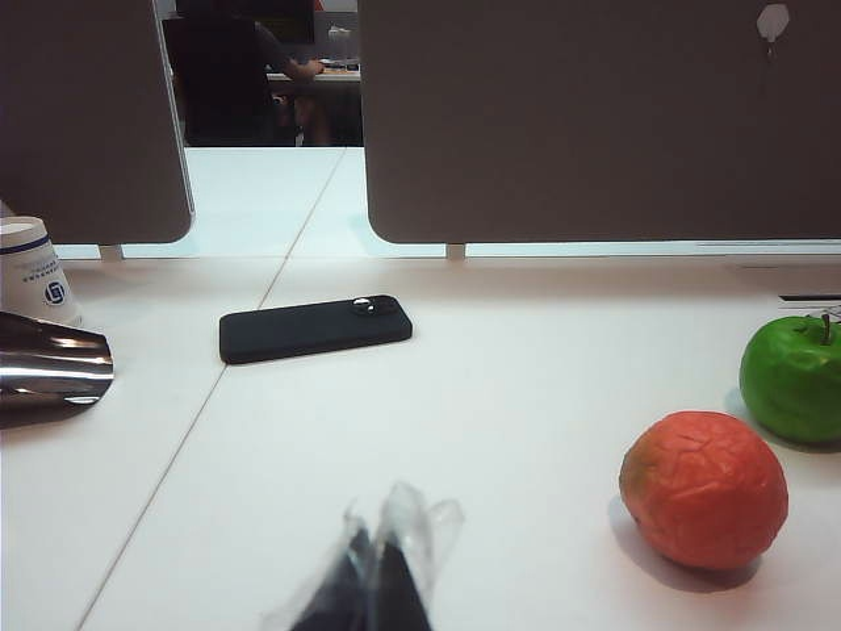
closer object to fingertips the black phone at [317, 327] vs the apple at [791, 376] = apple
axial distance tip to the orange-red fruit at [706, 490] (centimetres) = 13.3
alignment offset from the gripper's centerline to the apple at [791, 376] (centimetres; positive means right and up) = [22.7, -13.0]
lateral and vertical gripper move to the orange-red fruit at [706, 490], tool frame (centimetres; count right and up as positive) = [13.0, -11.8]
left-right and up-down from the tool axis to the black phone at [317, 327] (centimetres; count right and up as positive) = [-9.4, -18.0]
